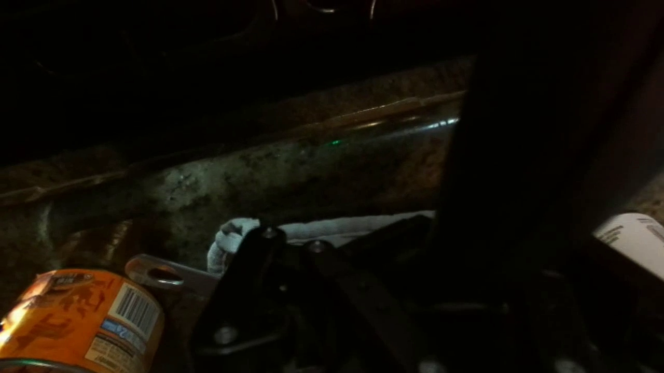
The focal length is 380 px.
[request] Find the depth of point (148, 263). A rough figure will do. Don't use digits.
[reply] eight inches
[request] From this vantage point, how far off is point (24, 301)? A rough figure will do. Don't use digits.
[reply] eight inches
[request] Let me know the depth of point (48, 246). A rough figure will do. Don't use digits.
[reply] nine inches
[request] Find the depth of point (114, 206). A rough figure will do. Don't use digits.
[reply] eight inches
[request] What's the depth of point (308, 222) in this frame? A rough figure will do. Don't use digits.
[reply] nine inches
